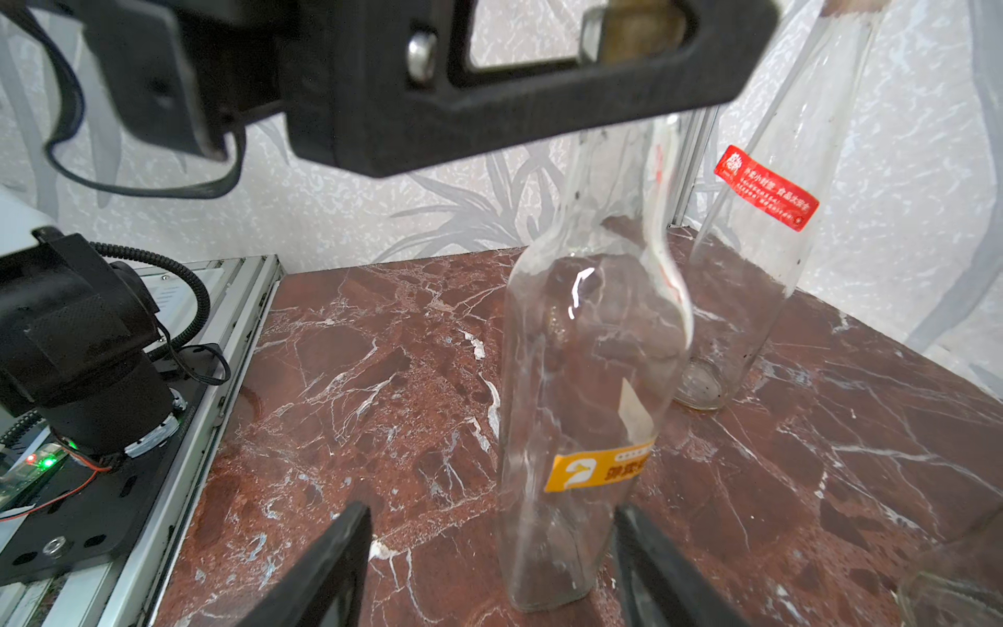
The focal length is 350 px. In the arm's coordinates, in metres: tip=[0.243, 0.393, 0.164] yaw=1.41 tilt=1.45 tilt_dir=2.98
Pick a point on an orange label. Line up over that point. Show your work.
Orange label: at (597, 469)
Going straight down, the gripper lands: below the image
Offset right in the image ~ 0.039 m
Offset up in the image ~ 0.029 m
Image right, in the arm's axes = (cos(yaw), sin(yaw)) = (cos(1.41), sin(1.41)) = (0.160, 0.987)
Image up, in the arm's axes = (-sin(yaw), cos(yaw)) = (-0.987, 0.160)
Move = offset right * image right + offset up * image up = 0.039 * (0.160, 0.987) + 0.029 * (-0.987, 0.160) = (-0.022, 0.043) m
New position = tip + move = (0.243, 0.393) + (-0.022, 0.043) = (0.221, 0.436) m
Length of the move = sqrt((-0.022)**2 + 0.043**2) = 0.048 m
Lined up to begin with (within 0.02 m)? 0.048 >= 0.02, so no
